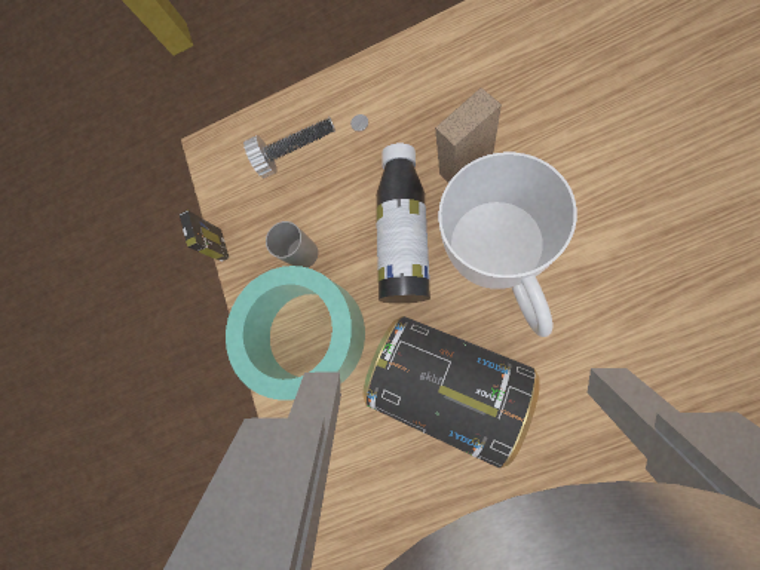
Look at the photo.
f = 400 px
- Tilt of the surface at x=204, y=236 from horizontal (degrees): 90
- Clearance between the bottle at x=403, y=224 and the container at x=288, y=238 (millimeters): 61
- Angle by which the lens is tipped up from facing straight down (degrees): 16
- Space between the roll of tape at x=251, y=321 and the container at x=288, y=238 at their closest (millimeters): 9
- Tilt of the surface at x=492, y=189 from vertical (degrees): 7
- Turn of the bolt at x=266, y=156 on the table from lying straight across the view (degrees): 21
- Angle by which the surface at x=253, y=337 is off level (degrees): 90
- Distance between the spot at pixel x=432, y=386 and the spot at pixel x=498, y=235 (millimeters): 154
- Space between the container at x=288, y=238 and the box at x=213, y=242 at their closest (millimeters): 61
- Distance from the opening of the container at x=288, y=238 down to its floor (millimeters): 42
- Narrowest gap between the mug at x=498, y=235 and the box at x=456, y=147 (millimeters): 17
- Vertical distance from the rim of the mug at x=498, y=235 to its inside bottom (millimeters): 72
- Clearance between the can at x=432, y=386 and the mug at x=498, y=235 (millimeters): 23
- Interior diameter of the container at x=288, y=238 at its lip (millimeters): 30
